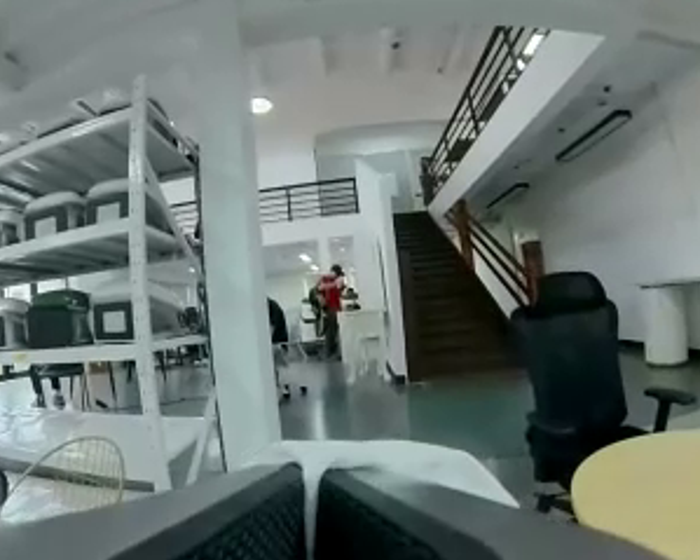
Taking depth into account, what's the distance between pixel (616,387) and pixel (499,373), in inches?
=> 80.4in
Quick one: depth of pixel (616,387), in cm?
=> 130.6cm
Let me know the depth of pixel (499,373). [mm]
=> 3274mm
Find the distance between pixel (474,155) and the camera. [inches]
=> 179.9in
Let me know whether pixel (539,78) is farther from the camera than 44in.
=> Yes
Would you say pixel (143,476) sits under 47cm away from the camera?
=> No
